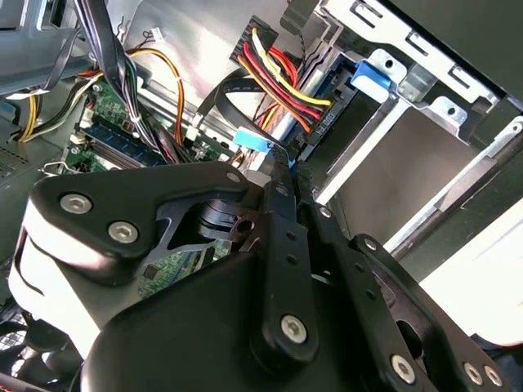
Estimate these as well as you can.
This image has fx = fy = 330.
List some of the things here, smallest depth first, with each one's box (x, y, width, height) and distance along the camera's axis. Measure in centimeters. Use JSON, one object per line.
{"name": "metal drive bracket", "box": [320, 0, 179, 105], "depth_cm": 11.8}
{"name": "blue memory slot", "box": [84, 123, 81, 44], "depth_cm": 29.7}
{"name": "green circuit board", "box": [92, 82, 42, 51], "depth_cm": 30.0}
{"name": "green circuit board", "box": [65, 146, 46, 27], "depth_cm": 32.6}
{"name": "green circuit board", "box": [138, 240, 92, 58], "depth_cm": 39.3}

